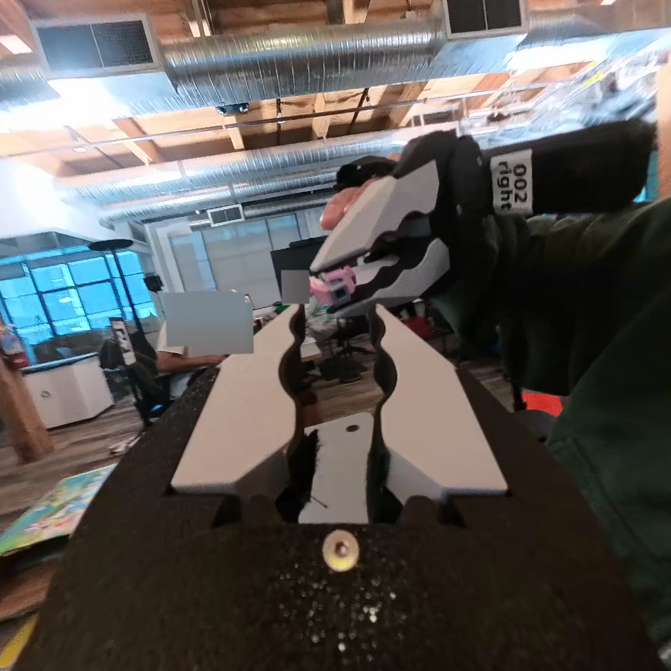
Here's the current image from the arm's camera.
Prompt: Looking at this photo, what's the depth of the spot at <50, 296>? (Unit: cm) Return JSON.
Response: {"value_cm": 492.7}

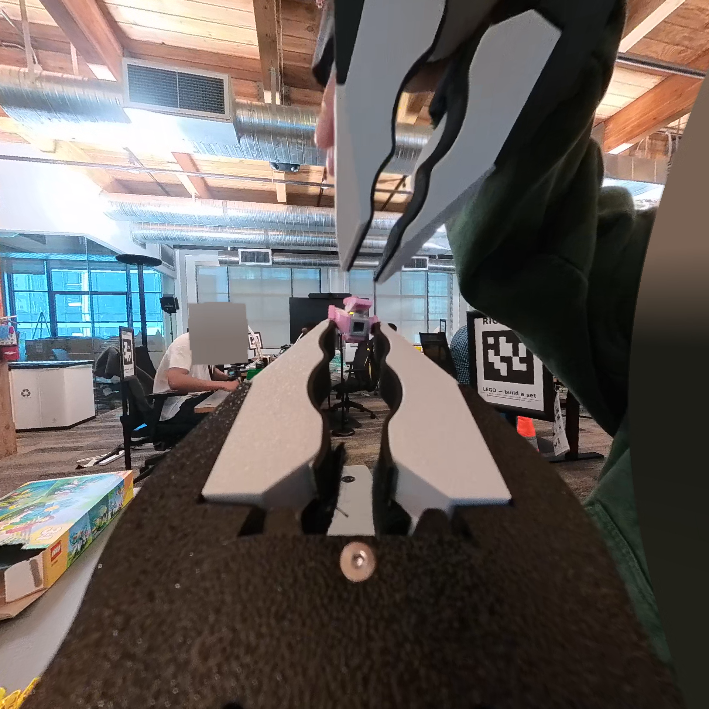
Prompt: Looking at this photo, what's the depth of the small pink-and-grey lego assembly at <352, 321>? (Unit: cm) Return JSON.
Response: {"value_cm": 13.6}

